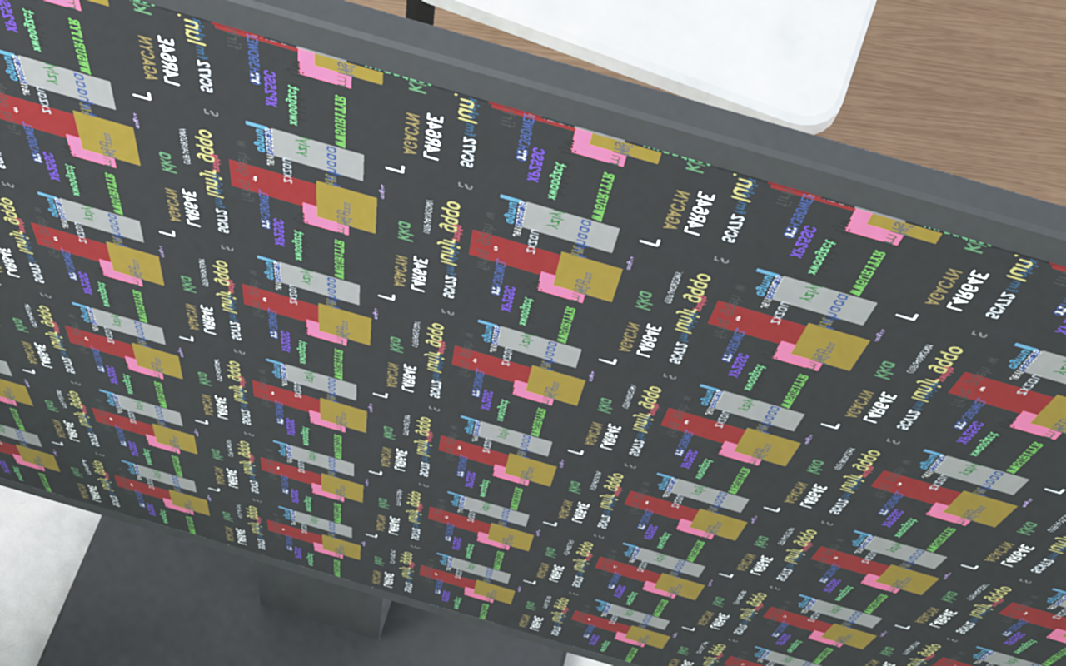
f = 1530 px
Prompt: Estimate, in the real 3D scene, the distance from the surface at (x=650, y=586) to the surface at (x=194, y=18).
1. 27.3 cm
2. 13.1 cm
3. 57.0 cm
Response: 1

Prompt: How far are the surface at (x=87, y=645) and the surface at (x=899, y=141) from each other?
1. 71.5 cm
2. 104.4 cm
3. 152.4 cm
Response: 3

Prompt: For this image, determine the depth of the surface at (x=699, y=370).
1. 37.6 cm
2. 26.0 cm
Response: 1

